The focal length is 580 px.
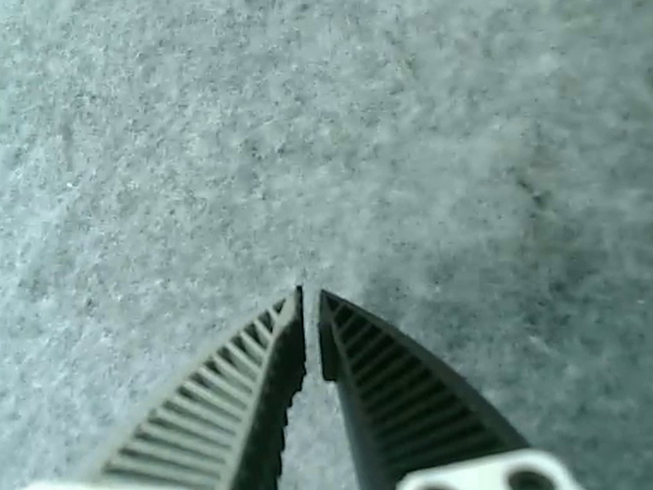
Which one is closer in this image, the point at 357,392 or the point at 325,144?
the point at 357,392

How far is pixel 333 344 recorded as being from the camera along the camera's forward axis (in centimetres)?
11.8

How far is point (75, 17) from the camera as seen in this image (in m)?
0.181

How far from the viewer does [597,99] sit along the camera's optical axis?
13.3 centimetres

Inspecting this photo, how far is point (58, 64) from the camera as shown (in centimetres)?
18.0

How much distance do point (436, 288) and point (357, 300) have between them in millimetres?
20

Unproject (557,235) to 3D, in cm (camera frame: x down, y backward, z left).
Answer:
(-0.2, -13.3, -5.4)

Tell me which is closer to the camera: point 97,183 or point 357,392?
point 357,392

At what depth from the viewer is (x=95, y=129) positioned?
173mm

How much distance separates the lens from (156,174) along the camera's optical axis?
0.166 metres

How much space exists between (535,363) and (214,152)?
0.326 feet

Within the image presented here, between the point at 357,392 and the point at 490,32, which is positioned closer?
the point at 357,392

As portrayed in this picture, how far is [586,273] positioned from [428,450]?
0.065 metres

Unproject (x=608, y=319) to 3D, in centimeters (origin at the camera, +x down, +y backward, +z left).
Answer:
(1.7, -12.7, -6.3)

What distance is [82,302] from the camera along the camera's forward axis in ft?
0.550

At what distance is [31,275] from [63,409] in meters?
0.040

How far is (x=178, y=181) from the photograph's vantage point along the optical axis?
0.538ft

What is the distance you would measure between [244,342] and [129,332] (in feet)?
0.198

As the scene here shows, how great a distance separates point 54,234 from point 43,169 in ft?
0.068

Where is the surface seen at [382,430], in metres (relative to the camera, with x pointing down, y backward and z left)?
(0.030, -0.093, -0.009)

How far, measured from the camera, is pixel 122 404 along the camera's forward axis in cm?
16.0
